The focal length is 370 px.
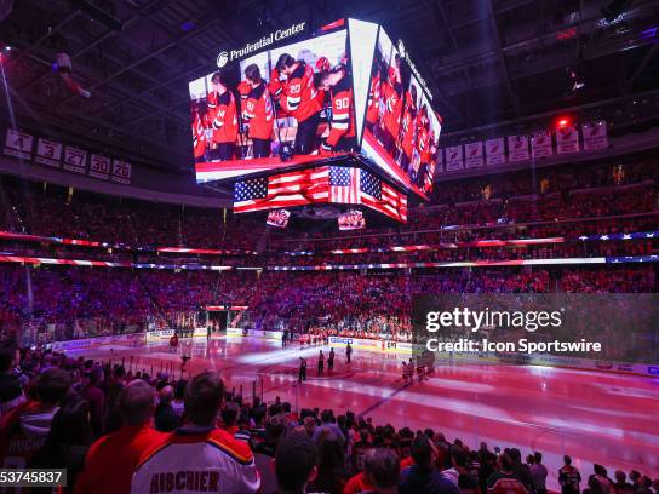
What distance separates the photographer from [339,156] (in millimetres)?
11020

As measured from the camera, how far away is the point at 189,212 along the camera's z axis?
155 feet

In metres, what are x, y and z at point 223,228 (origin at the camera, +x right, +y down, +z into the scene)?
(-13.19, -2.34, 46.85)

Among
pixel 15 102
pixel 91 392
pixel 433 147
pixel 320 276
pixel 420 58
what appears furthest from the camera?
pixel 320 276

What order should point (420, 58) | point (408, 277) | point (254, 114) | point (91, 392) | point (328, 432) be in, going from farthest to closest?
point (408, 277) > point (420, 58) > point (254, 114) > point (91, 392) > point (328, 432)

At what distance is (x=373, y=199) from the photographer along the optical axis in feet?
42.0

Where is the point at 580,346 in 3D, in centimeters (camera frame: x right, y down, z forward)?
(1465, 582, 2086)

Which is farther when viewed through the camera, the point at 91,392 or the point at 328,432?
the point at 91,392

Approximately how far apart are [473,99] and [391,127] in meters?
15.9

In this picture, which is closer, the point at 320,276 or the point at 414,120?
the point at 414,120

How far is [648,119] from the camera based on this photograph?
76.3ft

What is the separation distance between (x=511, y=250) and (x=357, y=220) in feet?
68.2

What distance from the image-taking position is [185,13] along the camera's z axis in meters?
17.0

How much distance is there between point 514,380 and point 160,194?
126 feet

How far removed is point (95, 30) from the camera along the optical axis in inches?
721

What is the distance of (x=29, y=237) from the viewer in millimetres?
31462

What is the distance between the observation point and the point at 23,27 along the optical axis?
1736cm

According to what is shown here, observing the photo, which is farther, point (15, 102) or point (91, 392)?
point (15, 102)

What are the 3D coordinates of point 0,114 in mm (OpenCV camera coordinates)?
(-23409, -9463, 27408)

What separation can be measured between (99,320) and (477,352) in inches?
1067

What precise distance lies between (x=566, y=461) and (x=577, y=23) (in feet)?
56.6

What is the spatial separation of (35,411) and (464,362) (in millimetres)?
23007

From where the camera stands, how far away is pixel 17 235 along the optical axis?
100.0 ft
